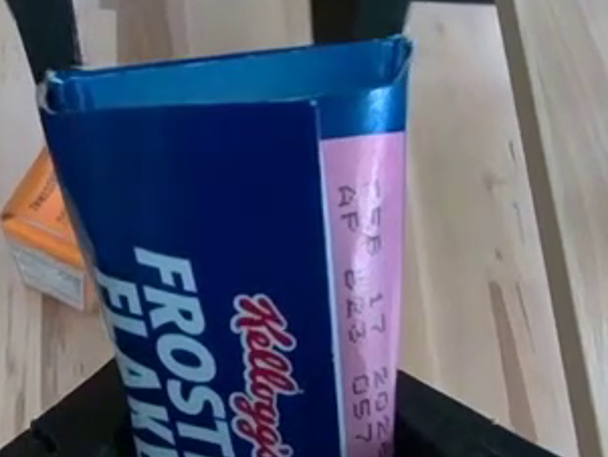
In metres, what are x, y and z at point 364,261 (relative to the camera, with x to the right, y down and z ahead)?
(0.006, 0.004, 0.071)

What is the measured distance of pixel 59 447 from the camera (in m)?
0.065

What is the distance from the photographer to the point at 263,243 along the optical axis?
67 millimetres

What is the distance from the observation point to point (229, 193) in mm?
66

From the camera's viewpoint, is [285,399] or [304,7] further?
[304,7]

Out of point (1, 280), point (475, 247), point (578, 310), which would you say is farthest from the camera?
point (475, 247)

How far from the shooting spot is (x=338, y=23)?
13.5cm

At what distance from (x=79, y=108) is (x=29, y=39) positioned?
0.179ft

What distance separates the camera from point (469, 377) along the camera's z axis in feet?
1.314

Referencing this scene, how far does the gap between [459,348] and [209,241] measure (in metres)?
0.359

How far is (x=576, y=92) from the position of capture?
0.951 feet

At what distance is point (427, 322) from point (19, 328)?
0.235 meters

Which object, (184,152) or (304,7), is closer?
(184,152)

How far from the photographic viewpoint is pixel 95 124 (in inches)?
2.53

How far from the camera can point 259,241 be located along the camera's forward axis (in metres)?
0.067

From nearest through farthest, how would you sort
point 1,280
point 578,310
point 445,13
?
point 578,310 → point 1,280 → point 445,13

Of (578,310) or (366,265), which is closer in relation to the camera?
(366,265)

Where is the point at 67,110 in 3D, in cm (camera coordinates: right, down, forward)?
(-2.5, -1.3, 6.6)

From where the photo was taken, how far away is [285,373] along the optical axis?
0.071 m

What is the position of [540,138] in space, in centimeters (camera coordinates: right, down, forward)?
(9.1, -3.5, 27.9)

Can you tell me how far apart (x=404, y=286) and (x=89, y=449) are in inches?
13.80

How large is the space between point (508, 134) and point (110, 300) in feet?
1.395
